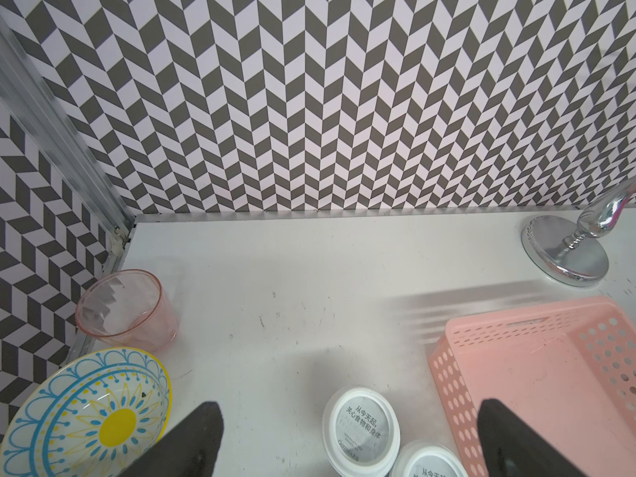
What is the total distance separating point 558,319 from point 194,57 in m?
0.558

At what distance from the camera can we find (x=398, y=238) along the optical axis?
18.98 inches

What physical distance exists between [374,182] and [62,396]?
1.567ft

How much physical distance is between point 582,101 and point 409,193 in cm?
29.0

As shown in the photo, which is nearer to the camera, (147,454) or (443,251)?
(147,454)

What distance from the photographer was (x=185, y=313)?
364 millimetres

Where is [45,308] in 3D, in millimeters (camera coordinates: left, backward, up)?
(333, -340, -81)

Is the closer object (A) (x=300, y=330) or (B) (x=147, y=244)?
(A) (x=300, y=330)

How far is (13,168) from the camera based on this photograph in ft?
1.029

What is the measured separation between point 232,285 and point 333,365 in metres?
0.180

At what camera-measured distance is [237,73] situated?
34.7 cm

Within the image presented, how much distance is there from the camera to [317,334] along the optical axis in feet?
1.173

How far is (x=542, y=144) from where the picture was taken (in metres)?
0.465

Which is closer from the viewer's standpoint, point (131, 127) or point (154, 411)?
point (154, 411)

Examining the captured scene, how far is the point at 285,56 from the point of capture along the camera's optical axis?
1.112ft

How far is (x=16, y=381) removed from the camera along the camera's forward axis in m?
0.294

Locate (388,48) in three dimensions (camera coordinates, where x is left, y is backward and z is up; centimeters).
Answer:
(-9.1, -34.3, 22.3)

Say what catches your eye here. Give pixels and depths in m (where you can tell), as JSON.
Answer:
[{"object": "patterned bowl", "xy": [93, 416], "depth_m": 0.272}, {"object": "clear pinkish glass", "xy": [126, 307]}, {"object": "yogurt cup", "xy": [361, 429], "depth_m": 0.237}]
